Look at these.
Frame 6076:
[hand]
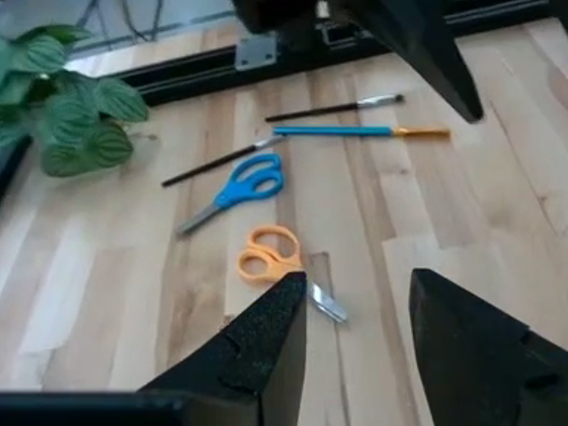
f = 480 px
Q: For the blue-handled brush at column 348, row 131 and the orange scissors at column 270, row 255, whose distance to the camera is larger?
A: The blue-handled brush.
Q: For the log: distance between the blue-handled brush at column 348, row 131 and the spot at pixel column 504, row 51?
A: 209mm.
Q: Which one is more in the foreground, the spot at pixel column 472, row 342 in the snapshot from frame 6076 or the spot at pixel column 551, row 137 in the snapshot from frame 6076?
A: The spot at pixel column 472, row 342 in the snapshot from frame 6076.
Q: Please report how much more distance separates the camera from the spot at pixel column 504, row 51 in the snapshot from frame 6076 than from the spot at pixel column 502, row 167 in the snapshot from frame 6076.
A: 108mm.
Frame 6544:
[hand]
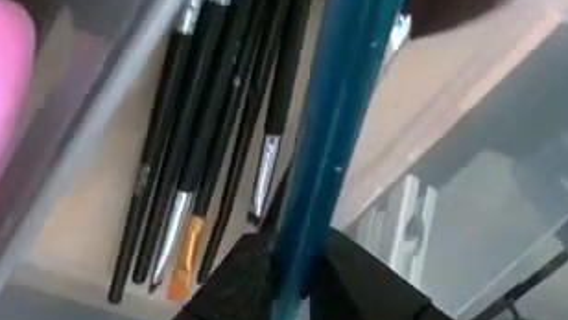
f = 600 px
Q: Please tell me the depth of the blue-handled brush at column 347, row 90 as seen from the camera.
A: 70mm.
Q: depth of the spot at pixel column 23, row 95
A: 83mm.
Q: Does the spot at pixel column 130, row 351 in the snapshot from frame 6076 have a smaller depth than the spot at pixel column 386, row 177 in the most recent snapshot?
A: Nope.
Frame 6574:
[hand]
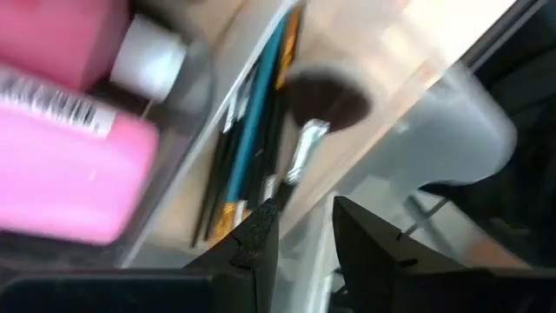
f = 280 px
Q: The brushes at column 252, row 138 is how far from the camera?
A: 173mm.
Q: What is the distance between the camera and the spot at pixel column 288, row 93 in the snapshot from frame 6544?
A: 171mm.
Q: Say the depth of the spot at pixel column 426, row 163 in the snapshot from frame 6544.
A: 224mm.
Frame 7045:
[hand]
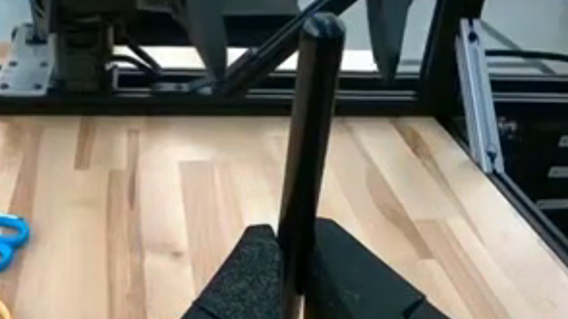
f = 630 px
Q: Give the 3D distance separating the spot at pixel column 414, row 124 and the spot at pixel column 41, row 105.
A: 368mm.
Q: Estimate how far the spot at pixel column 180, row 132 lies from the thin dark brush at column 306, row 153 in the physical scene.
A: 495mm.
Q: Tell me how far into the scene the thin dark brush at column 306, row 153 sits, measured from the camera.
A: 93mm.
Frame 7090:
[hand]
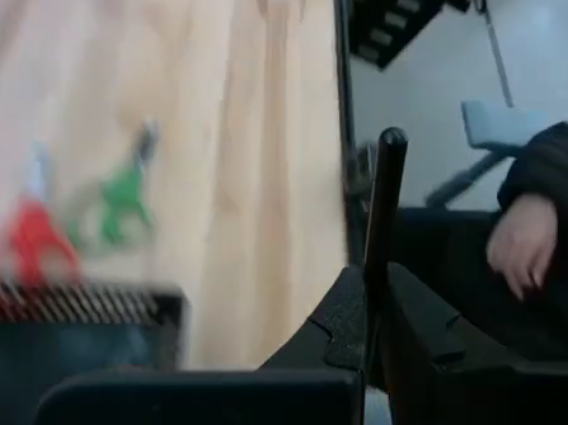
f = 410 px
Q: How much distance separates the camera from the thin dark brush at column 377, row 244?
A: 93mm.
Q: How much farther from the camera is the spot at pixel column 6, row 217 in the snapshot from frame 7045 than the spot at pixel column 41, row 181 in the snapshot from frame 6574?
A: 347mm.
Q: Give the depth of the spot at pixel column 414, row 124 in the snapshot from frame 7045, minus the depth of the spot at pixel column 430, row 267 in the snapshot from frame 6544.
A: 445mm.
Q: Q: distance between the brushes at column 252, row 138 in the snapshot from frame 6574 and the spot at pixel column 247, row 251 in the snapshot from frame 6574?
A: 114mm.
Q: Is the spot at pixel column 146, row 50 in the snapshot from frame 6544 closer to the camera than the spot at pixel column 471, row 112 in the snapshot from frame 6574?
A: Yep.
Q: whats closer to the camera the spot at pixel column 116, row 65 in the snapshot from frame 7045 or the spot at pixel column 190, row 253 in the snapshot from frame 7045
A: The spot at pixel column 190, row 253 in the snapshot from frame 7045.
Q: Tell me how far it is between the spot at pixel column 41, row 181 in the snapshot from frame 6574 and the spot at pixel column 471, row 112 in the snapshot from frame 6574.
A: 164mm.
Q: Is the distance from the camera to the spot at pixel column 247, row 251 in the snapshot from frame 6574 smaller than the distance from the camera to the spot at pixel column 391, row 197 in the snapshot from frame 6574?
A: Yep.
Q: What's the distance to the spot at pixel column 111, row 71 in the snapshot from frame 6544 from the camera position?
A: 74mm.
